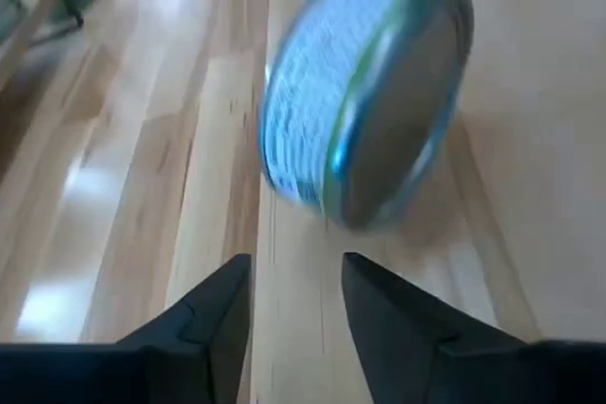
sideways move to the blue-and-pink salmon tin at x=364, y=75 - 1.5 cm to the right
